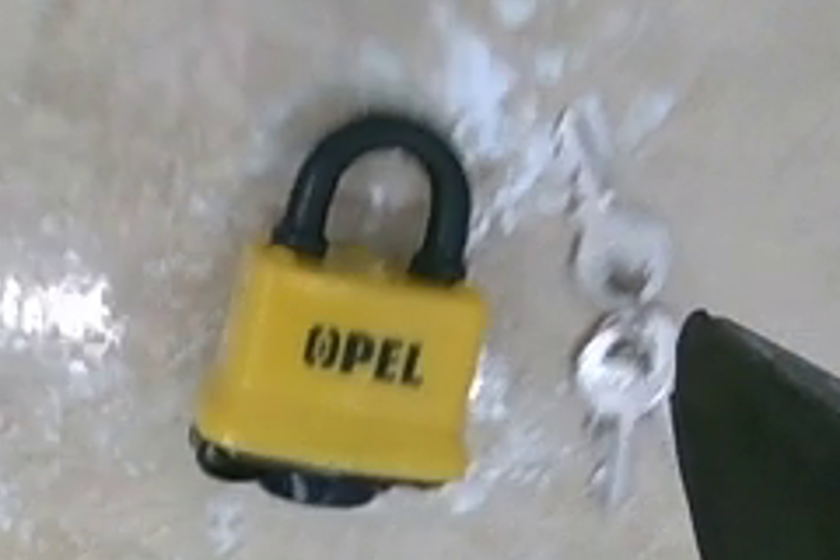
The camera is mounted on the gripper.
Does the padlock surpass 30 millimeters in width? Yep
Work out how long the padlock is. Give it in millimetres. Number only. 70
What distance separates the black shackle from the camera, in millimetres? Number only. 244
